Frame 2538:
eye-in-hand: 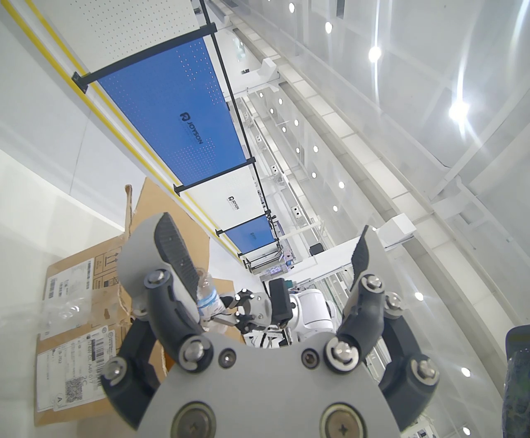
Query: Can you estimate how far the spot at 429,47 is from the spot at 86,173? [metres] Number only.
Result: 5.28
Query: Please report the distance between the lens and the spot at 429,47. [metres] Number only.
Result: 3.16
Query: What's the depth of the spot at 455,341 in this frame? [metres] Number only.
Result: 4.29
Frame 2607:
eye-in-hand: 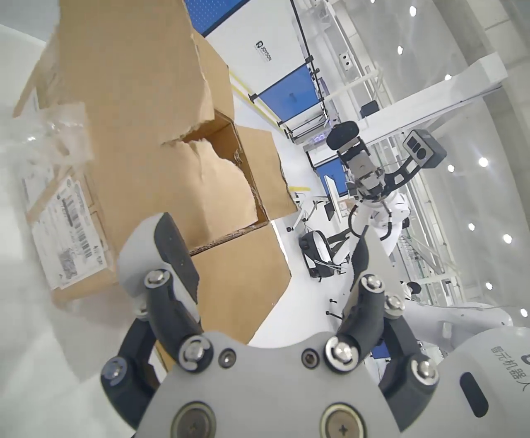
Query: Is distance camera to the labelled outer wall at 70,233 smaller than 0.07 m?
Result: No.
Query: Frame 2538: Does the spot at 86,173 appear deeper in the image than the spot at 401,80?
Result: No.
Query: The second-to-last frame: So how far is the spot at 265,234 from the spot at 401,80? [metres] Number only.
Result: 4.36
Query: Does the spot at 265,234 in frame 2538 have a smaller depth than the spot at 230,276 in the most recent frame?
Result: No.
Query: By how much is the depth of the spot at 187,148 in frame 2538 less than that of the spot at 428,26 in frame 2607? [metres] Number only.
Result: 1.48
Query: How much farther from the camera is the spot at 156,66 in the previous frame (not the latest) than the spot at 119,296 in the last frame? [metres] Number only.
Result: 1.30
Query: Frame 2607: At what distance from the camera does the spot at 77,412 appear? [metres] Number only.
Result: 0.18
